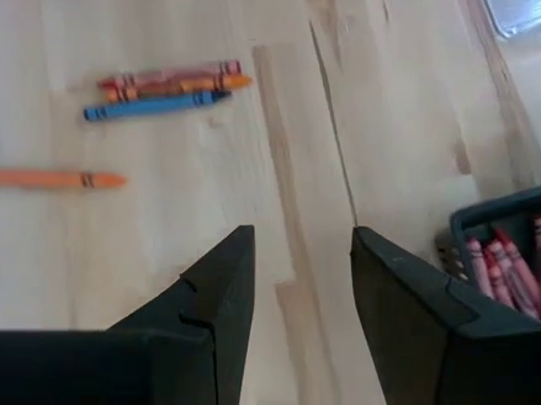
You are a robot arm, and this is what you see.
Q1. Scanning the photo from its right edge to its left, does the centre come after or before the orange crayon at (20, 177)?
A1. Before

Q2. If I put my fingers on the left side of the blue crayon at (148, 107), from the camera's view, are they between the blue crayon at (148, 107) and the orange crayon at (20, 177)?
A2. Yes

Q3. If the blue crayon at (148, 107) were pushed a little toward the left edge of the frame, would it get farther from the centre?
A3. Yes

